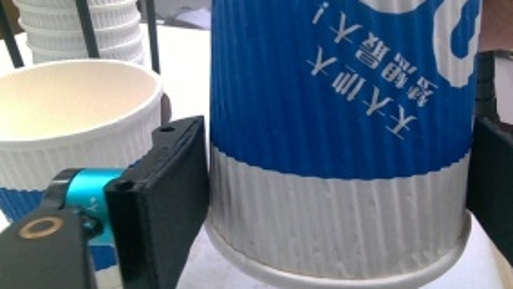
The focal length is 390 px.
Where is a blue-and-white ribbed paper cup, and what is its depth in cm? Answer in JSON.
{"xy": [345, 26], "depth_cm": 7.1}
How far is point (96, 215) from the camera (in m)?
0.08
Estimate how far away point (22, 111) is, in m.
0.18
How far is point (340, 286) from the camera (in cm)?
8.2
